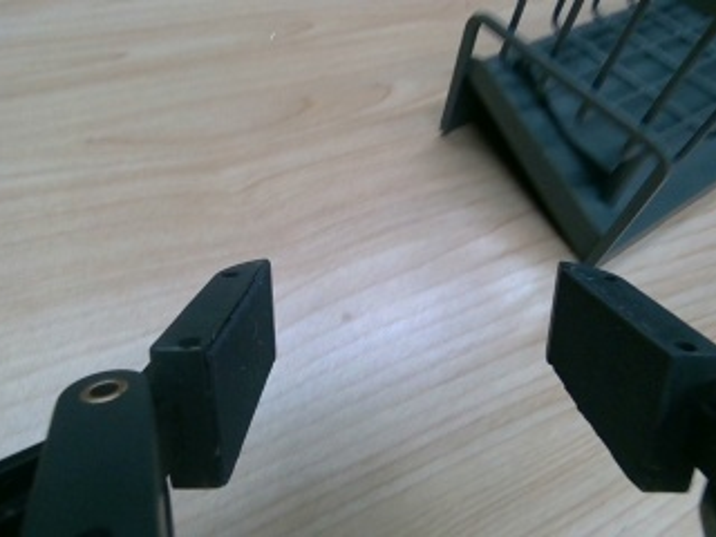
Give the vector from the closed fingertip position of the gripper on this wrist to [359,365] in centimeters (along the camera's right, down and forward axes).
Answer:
(-1.1, 2.5, 5.1)

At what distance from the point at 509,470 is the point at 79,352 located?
141mm

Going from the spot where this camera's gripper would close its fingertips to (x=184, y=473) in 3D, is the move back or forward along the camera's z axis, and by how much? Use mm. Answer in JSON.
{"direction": "back", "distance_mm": 42}

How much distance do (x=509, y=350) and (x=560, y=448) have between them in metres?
0.04

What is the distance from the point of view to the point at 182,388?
0.224 feet

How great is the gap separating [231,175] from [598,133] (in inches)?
5.91

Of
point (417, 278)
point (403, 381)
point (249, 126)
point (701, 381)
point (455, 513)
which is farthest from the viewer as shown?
point (249, 126)

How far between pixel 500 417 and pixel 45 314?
0.15 m

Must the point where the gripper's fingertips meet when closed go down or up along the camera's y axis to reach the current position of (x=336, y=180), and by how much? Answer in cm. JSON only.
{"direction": "up", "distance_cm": 4.5}

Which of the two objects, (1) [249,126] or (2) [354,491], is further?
(1) [249,126]

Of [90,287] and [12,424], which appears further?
[90,287]

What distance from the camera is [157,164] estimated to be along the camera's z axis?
0.666ft

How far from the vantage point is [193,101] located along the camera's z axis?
226 millimetres

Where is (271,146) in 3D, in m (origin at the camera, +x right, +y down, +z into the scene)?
(-0.038, -0.054, 0.215)

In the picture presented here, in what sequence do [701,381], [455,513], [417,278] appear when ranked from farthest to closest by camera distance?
[417,278] → [455,513] → [701,381]

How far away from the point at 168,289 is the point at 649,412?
0.15 m

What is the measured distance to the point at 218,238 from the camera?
0.19 metres

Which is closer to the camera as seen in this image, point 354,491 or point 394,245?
point 354,491

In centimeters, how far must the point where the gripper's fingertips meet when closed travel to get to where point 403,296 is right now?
6.7

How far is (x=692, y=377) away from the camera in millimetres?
65

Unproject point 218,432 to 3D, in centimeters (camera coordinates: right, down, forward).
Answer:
(-2.0, 2.4, 7.0)

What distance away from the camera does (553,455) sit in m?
0.15

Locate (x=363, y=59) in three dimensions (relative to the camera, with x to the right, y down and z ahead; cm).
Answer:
(0.3, -11.1, 25.7)

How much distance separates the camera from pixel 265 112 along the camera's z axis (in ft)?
0.74

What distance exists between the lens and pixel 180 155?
0.678ft

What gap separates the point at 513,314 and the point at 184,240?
0.13m

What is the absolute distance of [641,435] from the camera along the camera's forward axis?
0.232 feet
